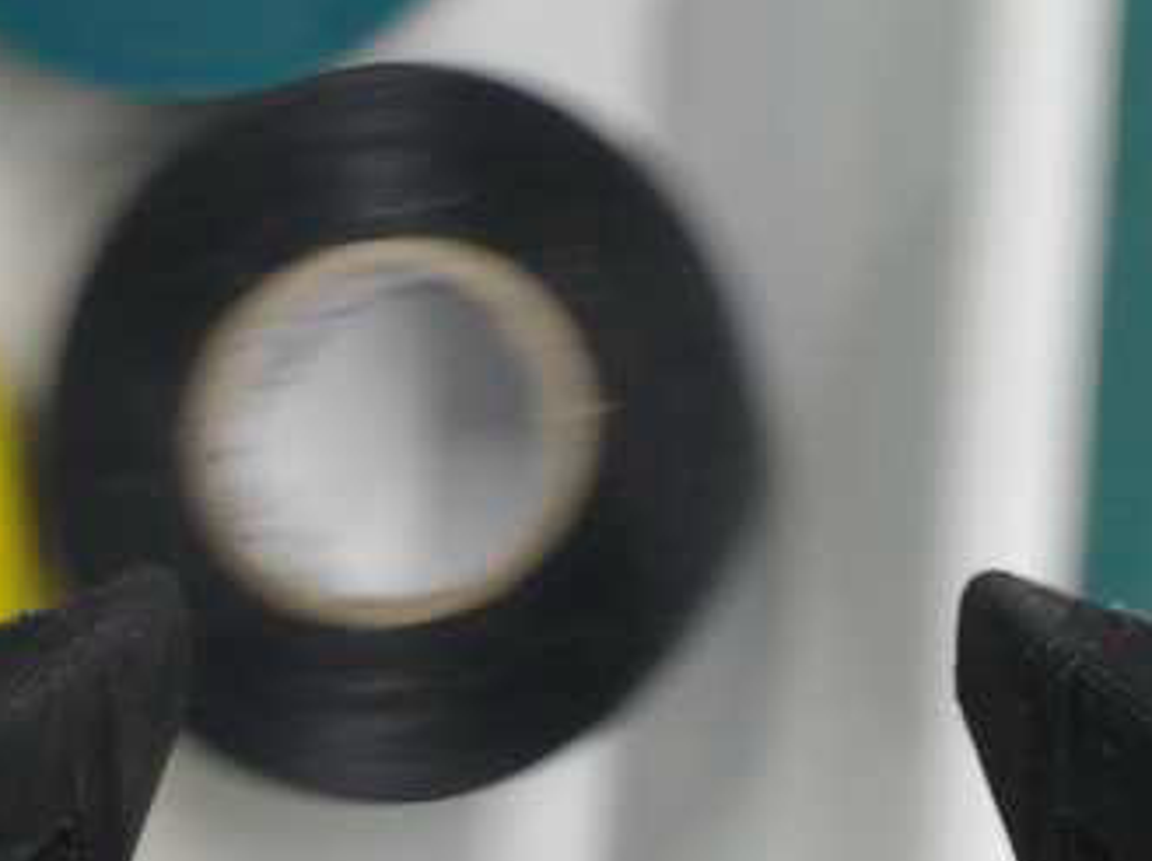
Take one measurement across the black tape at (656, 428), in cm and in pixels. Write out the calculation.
True size: about 6.6 cm
Edges: (146, 180), (649, 682)
Size in pixels = sqrt((649 - 146)^2 + (682 - 180)^2) = 711 px
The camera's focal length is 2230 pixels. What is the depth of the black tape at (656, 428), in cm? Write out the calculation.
Depth = focal length * true size / size in pixels = 2230 * 6.6 / 711 = 20.7 cm
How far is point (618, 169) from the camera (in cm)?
20.4
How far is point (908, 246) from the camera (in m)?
0.22
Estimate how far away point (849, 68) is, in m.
0.22
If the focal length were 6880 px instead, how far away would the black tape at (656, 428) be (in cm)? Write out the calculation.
Depth = focal length * true size / size in pixels = 6880 * 6.6 / 711 = 63.9 cm
